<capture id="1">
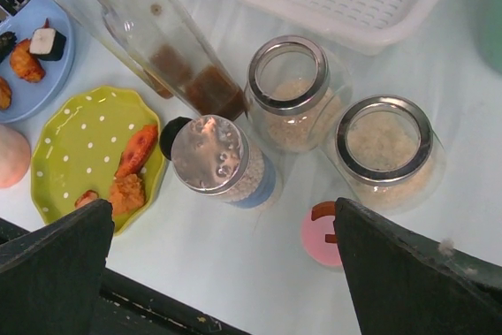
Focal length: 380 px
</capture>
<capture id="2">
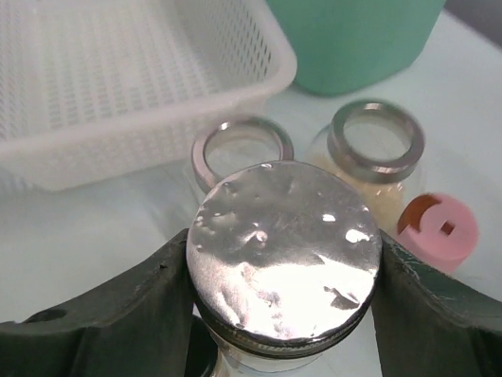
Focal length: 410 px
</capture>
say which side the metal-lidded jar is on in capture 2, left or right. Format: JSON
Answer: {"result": "right"}
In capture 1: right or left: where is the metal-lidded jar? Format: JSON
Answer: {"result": "right"}
